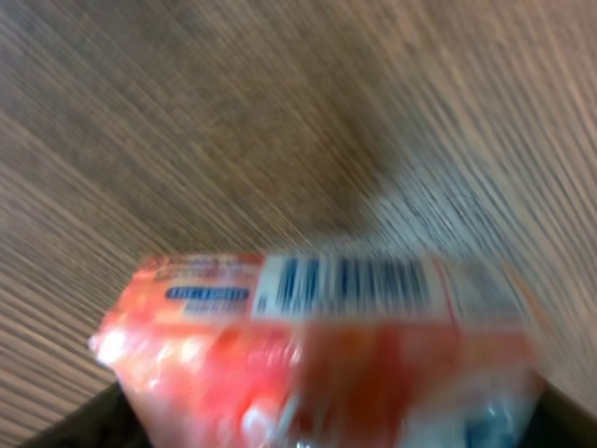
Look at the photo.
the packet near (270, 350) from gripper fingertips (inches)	1.1
